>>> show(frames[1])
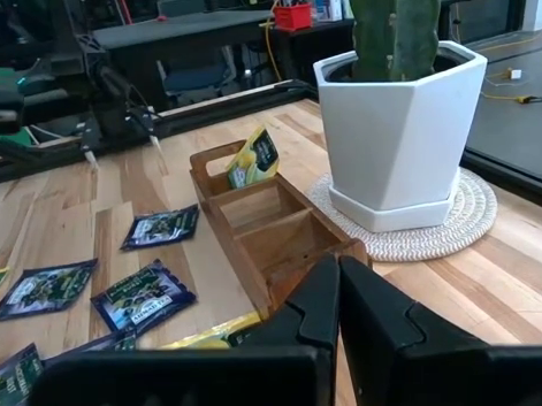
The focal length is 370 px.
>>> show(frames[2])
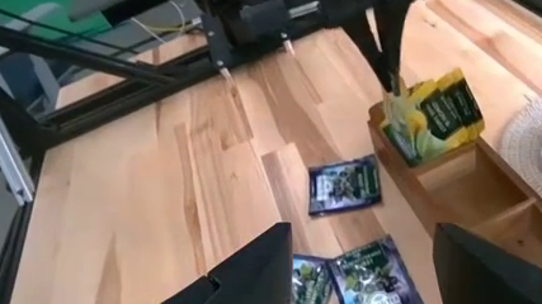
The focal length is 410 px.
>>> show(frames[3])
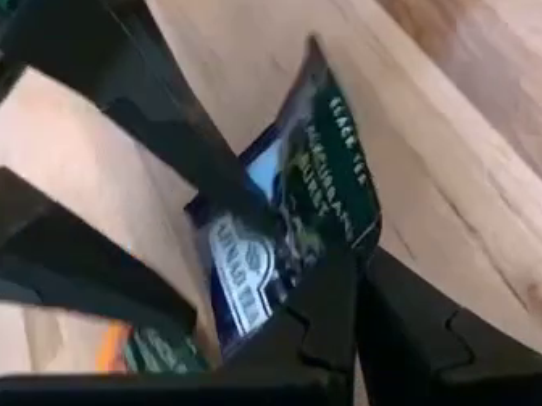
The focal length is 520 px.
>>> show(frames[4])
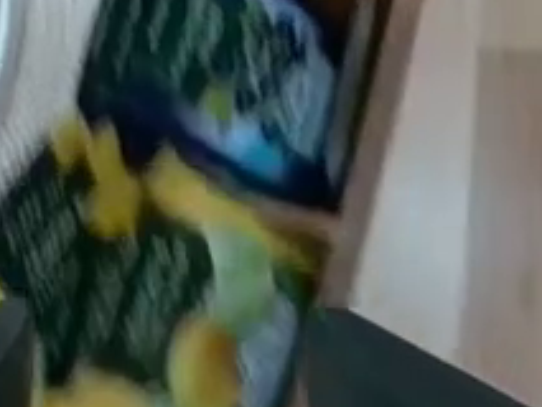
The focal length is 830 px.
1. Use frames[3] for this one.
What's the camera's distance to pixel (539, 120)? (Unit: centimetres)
13.5
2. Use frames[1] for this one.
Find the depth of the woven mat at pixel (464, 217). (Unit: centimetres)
32.8
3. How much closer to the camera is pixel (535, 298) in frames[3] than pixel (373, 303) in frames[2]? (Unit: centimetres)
19.3
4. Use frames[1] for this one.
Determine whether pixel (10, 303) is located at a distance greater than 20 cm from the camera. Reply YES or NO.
YES
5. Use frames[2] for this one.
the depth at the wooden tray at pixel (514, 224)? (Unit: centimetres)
29.9
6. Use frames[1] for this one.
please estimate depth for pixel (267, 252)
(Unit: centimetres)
31.1
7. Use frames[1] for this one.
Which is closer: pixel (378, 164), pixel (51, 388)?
pixel (51, 388)
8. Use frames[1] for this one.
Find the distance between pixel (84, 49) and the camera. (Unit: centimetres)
60.0
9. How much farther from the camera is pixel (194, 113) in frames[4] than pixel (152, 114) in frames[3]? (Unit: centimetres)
7.8
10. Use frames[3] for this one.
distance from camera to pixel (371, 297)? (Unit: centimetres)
8.3
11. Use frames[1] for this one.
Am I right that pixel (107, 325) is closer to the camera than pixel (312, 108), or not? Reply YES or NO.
YES
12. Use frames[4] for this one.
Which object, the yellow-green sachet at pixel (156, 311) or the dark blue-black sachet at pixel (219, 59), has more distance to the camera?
dark blue-black sachet
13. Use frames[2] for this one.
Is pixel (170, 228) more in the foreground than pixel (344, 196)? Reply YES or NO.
NO
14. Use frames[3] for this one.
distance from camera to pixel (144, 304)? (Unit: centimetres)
16.6
